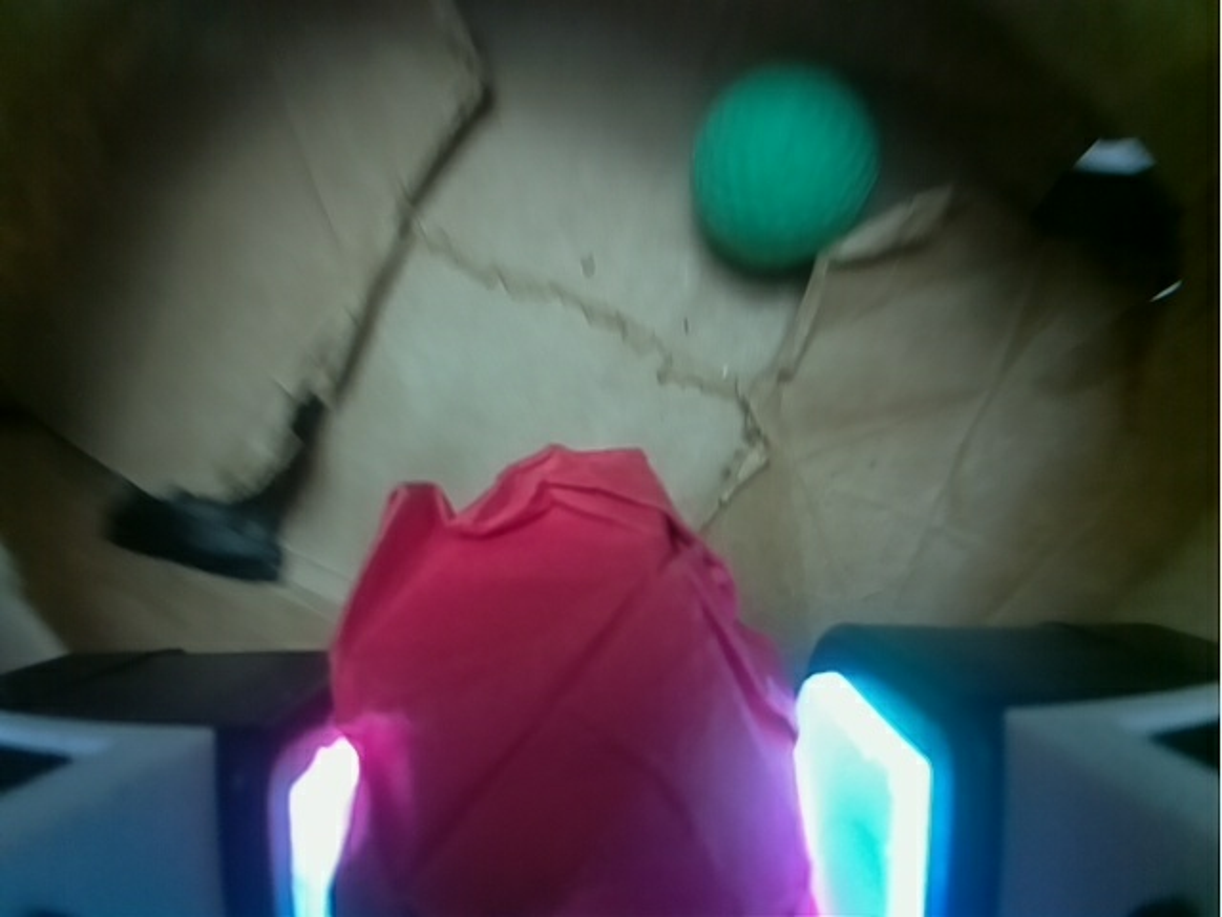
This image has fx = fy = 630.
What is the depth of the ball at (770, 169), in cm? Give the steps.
Physical span: about 3.8 cm
Endpoints: (692, 169), (879, 169)
Span in the image = 879 - 692 = 187 px
Depth = focal length * physical span / span in the image = 630 * 3.8 / 187 = 12.8 cm
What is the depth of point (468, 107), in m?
0.158
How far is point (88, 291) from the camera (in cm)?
16.9
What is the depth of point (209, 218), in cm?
16.5
